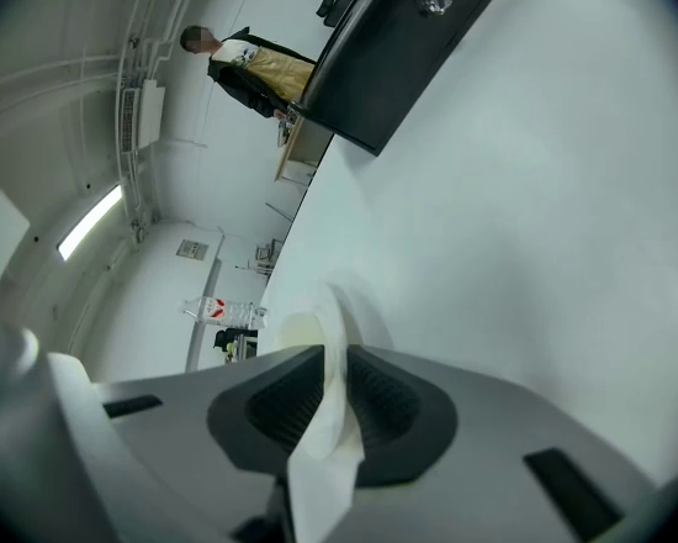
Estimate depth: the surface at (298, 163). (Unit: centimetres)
Roughly 248.6 centimetres.
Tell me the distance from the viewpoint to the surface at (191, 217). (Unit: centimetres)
Roughly 275.7 centimetres.
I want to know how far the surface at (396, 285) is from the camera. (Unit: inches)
Roughly 4.0 inches.
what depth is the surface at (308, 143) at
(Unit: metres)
Roughly 2.343 metres.
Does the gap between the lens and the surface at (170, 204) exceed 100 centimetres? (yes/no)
Yes.
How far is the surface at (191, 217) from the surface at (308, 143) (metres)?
Roughly 2.477 metres.
